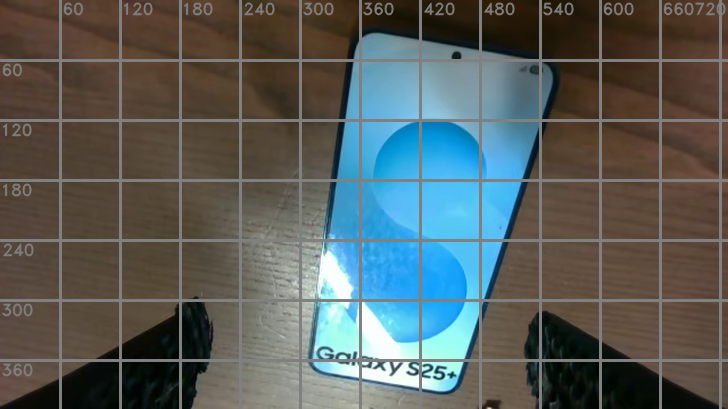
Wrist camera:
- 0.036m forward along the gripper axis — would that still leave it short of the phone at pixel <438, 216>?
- yes
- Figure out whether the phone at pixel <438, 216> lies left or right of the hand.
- right
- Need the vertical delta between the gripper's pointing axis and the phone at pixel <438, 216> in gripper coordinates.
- 0.003m up
